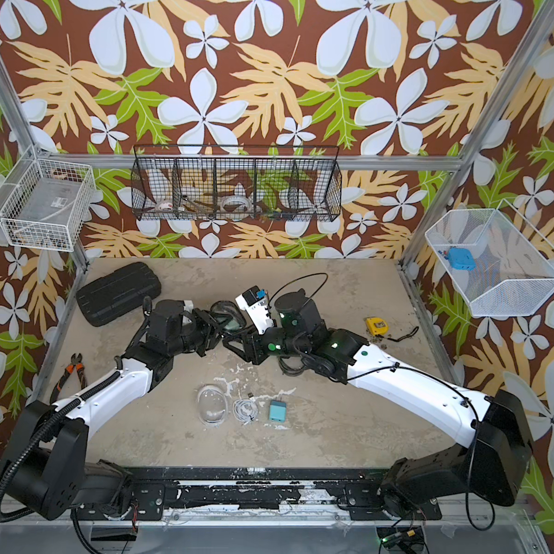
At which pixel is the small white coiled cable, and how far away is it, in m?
(246, 410), 0.891 m
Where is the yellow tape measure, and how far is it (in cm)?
(377, 327), 103.1 cm
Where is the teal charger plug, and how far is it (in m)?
(278, 410), 0.873 m
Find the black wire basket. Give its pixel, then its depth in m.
(177, 183), 0.985 m
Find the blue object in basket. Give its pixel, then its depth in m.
(459, 258), 0.872 m
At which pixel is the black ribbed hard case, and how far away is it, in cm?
(136, 283), 109.8 cm
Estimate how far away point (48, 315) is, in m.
1.050
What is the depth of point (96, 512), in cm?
74.2
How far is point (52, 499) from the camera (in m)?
0.414
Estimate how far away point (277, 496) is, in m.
0.768
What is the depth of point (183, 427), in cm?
86.3
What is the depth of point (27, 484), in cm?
42.7
